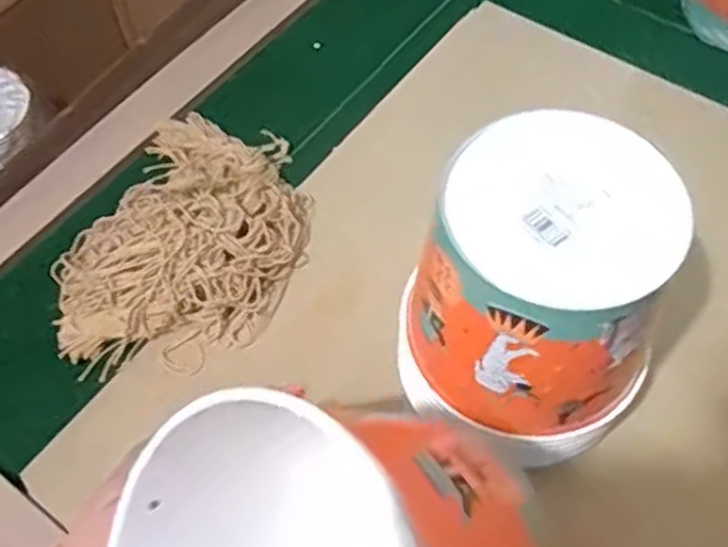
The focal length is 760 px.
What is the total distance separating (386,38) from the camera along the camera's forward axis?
73.6cm

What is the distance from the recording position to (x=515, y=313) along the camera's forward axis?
37.7 cm

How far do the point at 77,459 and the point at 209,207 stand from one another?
203 mm

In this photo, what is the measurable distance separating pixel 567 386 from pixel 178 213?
308 mm

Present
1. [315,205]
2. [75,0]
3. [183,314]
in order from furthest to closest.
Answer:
[75,0] > [315,205] > [183,314]

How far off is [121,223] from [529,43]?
389 millimetres

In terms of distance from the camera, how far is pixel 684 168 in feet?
2.10

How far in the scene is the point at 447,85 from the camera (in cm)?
68.8

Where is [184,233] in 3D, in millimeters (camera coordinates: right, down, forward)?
(-131, -29, 552)

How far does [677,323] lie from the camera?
549 mm

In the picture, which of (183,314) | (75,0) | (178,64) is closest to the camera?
(183,314)

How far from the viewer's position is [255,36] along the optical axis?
2.395 ft

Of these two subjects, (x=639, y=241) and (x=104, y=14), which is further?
(x=104, y=14)

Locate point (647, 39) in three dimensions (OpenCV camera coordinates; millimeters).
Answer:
(295, -244, 787)

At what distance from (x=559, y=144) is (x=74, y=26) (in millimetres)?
1095

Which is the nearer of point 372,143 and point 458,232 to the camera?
point 458,232

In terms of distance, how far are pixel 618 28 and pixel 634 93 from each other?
0.543 ft

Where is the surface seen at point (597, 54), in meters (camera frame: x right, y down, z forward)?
(0.206, -0.194, 0.667)

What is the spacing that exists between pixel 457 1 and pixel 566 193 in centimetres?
43.2

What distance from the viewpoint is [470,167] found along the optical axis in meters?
0.42

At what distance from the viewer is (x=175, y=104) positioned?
2.219 ft

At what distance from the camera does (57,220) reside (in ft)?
2.02

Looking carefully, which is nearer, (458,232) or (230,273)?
(458,232)
